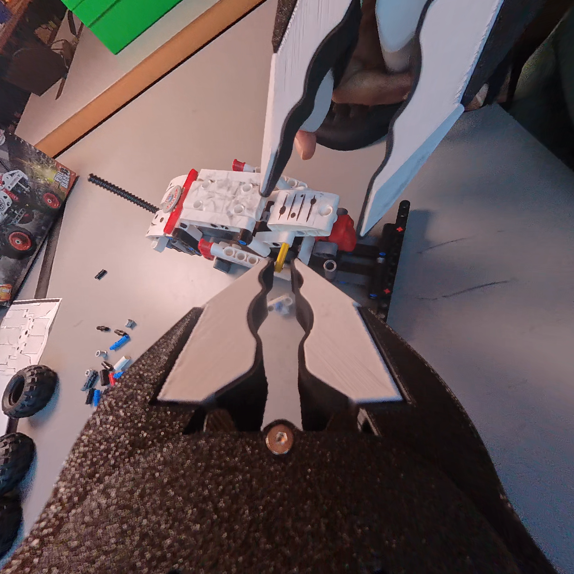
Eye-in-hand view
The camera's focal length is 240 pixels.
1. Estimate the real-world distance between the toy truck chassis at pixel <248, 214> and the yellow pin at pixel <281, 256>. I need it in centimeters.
3.3
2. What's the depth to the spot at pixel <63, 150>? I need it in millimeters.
537
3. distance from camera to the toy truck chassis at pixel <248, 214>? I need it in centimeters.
14.7
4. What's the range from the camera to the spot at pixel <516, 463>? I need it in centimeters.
12.6
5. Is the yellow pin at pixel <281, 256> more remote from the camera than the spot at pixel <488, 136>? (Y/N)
N
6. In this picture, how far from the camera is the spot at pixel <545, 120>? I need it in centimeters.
17.6
